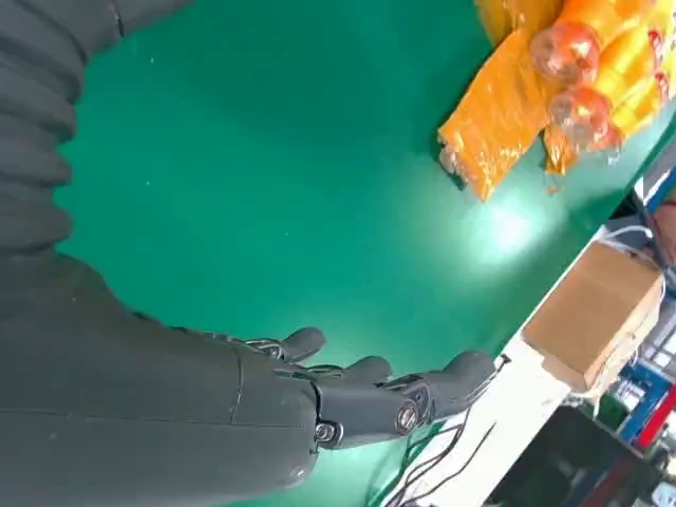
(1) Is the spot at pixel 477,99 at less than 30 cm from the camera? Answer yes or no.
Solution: No
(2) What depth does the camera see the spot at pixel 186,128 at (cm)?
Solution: Roughly 27.9 cm from the viewpoint.
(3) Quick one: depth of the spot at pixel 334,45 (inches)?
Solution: Approximately 12.0 in.
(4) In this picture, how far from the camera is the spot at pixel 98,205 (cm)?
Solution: 27.3 cm or so.
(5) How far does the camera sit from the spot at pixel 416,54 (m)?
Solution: Estimated at 0.345 m.
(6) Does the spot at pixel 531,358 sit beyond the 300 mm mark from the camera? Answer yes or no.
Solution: Yes
